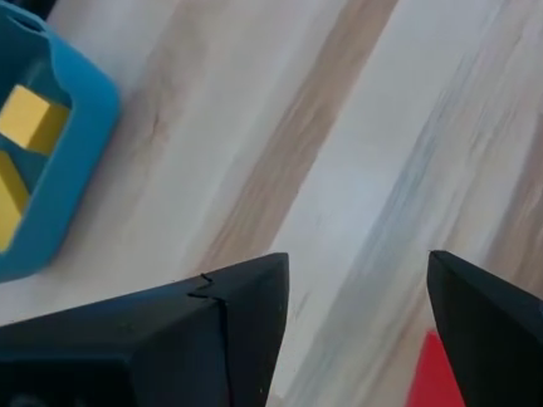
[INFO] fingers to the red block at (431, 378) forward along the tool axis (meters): 0.051
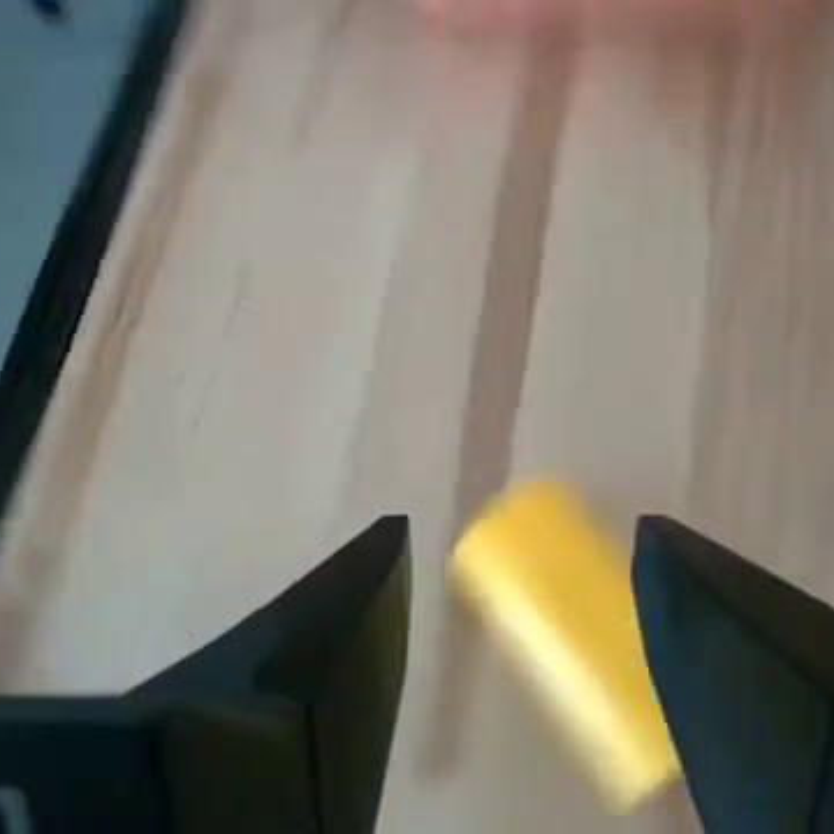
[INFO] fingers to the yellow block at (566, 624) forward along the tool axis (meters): 0.031
